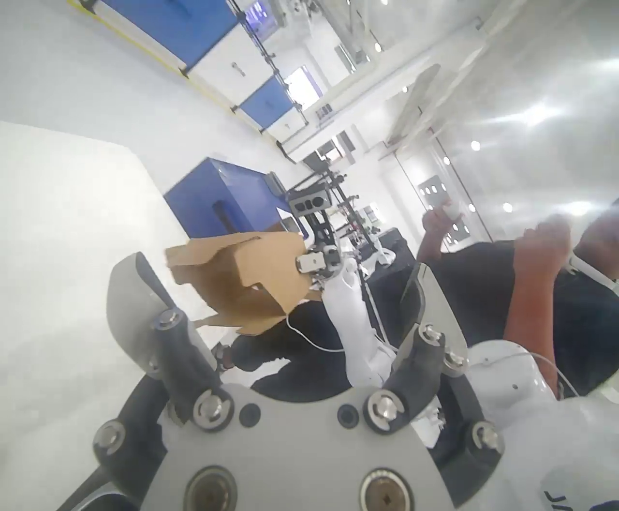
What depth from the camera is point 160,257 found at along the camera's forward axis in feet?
1.826

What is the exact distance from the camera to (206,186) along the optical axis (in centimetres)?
71.8

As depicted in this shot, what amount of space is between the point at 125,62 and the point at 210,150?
1.158 meters

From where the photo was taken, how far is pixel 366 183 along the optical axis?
7.038 m

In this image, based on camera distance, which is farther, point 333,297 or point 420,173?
point 420,173

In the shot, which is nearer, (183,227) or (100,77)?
(183,227)

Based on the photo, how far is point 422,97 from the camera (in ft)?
19.880

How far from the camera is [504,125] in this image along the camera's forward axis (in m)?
4.576

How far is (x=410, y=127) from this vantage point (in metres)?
6.883

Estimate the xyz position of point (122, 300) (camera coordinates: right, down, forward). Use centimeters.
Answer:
(-6.3, 1.6, 8.0)

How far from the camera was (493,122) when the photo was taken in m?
4.800

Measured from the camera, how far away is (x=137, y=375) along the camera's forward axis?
1.257 feet

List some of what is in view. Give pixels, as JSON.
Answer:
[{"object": "carton", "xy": [242, 280]}]

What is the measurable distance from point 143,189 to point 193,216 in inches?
5.99

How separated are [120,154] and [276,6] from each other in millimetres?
5710

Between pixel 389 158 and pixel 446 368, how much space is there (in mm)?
7970

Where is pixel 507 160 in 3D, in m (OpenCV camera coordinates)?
(4.515, -2.087, 4.782)

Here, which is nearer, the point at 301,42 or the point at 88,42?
the point at 88,42
